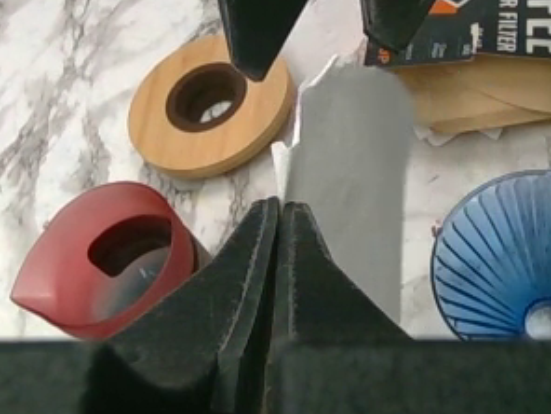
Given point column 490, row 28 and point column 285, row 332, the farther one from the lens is point column 490, row 28.
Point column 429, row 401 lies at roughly 0.032 metres from the camera.
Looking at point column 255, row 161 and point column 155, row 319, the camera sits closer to point column 155, row 319.
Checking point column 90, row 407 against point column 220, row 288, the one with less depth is point column 90, row 407.
